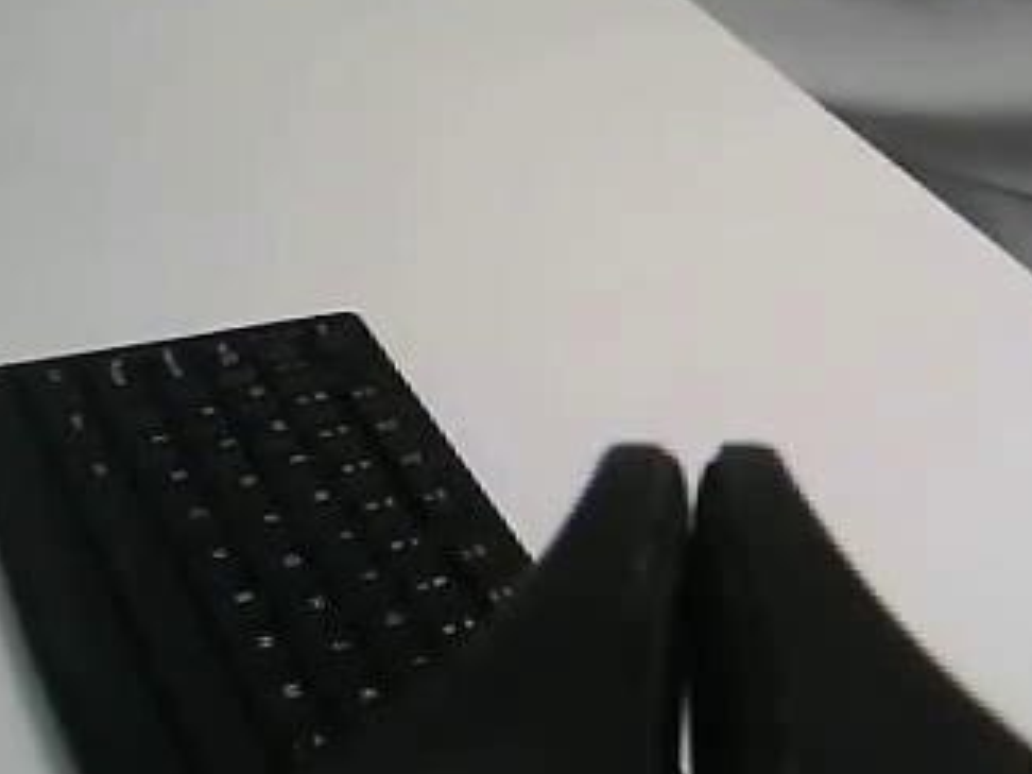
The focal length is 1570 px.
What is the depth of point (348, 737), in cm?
43.3
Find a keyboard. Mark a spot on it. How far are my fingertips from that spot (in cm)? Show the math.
Where the fingertips would meet: pixel (690, 641), depth: about 12.0 cm
Keyboard: pixel (243, 536), depth: about 48.8 cm
Ahead = object depth - fingertip depth = 48.8 - 12.0 = 36.8 cm
Right of the fingertips: about -13.4 cm
Down from the fingertips: about 7.0 cm
Distance = sqrt(ahead^2 + right^2 + down^2) = sqrt(36.8^2 + (-13.4)^2 + 7.0^2) = 39.8 cm
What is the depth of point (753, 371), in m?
0.679
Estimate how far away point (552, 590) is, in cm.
9.1
